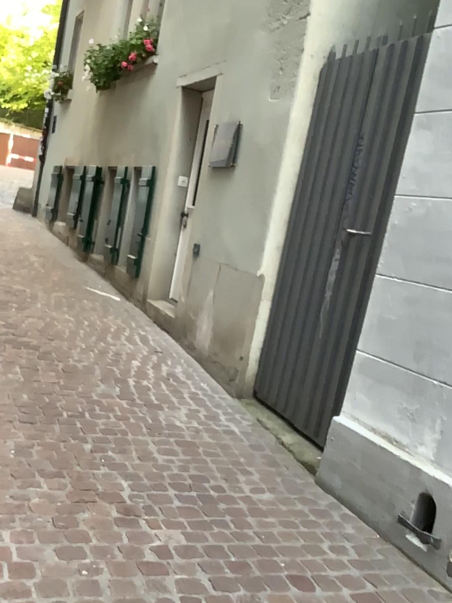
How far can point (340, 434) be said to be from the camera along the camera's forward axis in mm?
3567

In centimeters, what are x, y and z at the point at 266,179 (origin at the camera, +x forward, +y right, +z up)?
(483, 24, 74)

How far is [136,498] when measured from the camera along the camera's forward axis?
3082 millimetres

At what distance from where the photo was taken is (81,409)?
400 cm

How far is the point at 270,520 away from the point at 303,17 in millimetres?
2993

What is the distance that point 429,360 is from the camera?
10.4 feet

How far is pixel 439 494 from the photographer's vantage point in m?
2.91

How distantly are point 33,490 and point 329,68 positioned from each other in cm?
286

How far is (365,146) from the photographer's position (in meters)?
4.04

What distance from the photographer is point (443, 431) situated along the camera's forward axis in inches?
119

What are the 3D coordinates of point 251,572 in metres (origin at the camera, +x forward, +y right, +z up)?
(2.67, 0.09, -0.91)

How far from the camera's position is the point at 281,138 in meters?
4.67

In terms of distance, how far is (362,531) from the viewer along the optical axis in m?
3.18

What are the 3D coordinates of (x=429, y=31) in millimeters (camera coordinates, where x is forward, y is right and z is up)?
(3577, 908, 1206)

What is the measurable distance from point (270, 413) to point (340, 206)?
4.15 ft

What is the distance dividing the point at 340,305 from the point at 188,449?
1.04m
